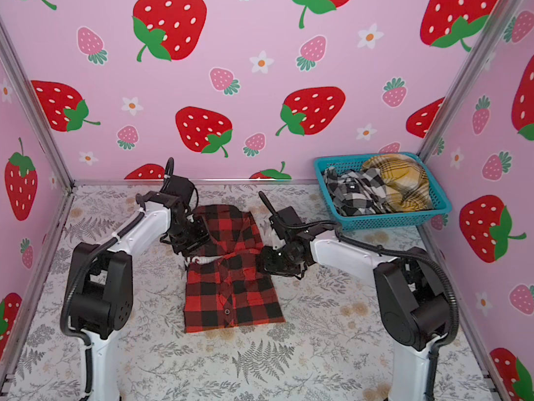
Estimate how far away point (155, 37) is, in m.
0.903
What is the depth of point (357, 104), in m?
1.059
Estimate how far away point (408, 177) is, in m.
1.083
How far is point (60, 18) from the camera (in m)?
0.853
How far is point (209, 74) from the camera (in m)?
0.975
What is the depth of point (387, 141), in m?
1.161
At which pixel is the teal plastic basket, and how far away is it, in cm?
(366, 190), 108.2 cm
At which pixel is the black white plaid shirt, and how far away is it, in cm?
(362, 192), 107.5 cm
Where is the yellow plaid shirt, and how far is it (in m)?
(407, 186), 1.085 m
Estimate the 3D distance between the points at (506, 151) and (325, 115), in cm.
44.9
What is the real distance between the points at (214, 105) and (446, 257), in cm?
83.8
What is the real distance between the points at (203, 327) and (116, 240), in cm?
40.1
